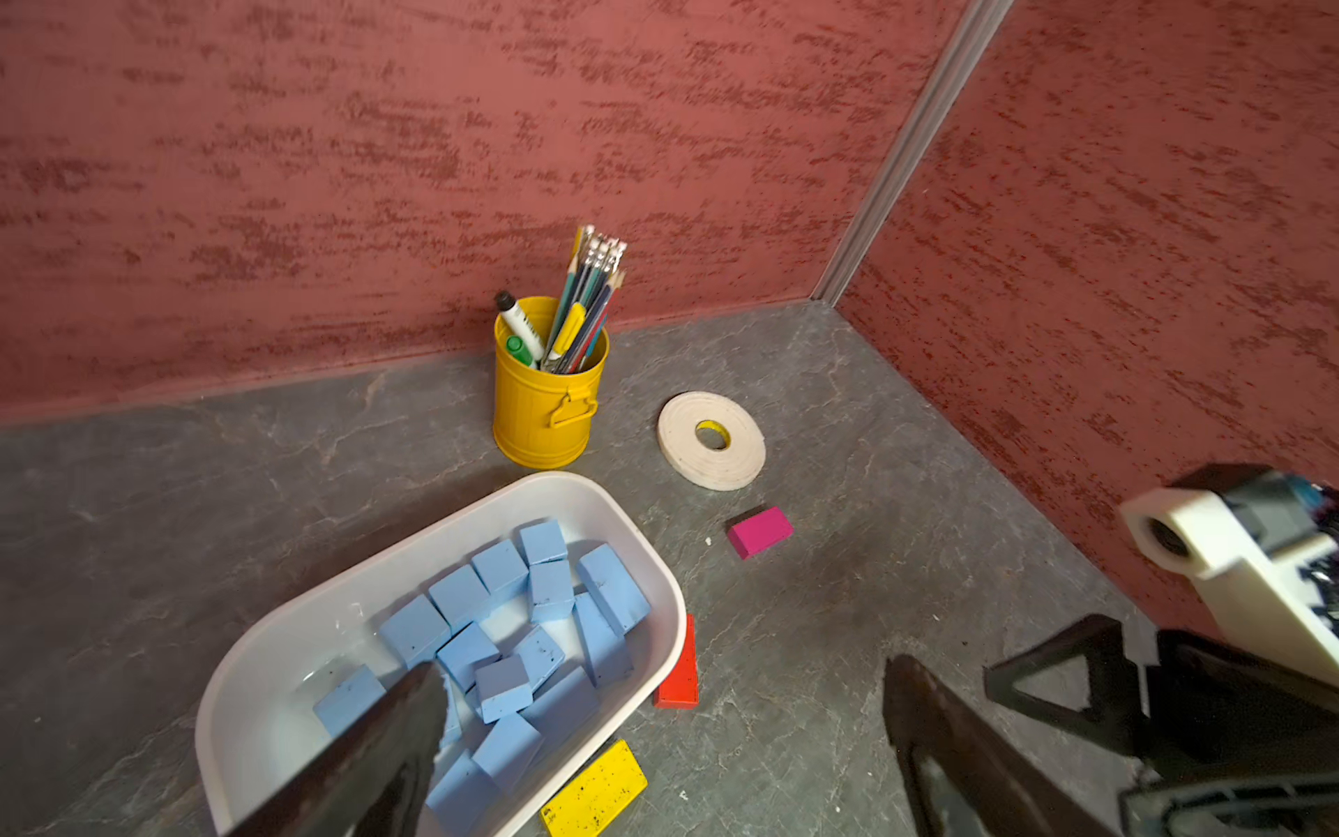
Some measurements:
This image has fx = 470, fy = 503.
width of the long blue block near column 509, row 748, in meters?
0.029 meters
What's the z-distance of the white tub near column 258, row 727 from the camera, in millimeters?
261 millimeters
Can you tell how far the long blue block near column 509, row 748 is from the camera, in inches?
10.9 inches
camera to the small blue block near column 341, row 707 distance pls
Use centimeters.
26.5 centimeters
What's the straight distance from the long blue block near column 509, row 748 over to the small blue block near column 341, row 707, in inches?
3.8 inches
